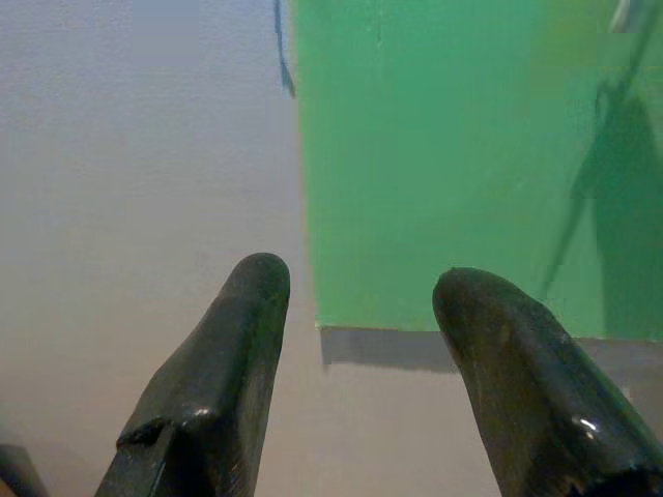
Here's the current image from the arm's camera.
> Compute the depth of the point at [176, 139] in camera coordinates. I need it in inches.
11.9 inches
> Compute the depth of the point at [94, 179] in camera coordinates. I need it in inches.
13.0 inches
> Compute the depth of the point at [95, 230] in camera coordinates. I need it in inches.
14.0 inches
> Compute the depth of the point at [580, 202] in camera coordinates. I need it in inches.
11.1 inches
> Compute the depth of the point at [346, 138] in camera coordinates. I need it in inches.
11.1 inches
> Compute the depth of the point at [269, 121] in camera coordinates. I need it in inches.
11.2 inches
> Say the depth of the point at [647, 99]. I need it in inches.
9.6 inches
